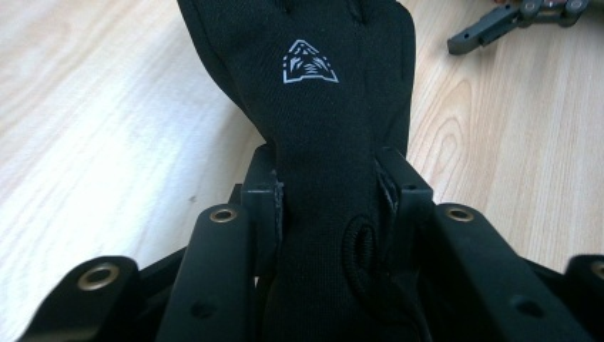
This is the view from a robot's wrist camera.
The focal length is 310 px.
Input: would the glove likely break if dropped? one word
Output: No
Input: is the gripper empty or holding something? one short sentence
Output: The gripper is holding something.
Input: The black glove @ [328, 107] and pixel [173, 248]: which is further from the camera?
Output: pixel [173, 248]
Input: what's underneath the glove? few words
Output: a light wood-grain surface
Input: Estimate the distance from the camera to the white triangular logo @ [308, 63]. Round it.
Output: 10cm
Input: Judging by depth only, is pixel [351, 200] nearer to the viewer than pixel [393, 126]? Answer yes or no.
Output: yes
